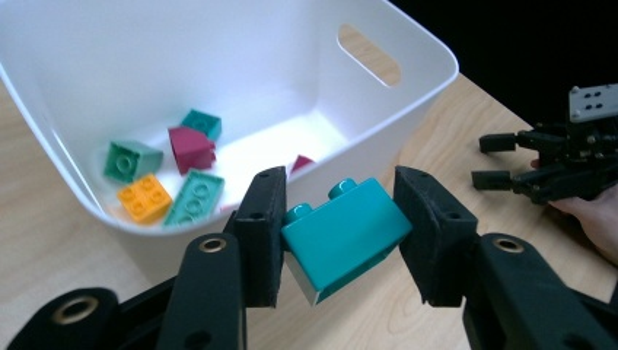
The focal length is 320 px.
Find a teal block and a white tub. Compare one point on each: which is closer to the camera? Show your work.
Teal block: pixel (343, 235), depth ≈ 8.7 cm
White tub: pixel (408, 43), depth ≈ 26.4 cm
Compare the depths: 8.7 < 26.4
Closer: teal block
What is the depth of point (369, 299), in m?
0.271
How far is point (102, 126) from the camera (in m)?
0.261
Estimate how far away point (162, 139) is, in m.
0.303
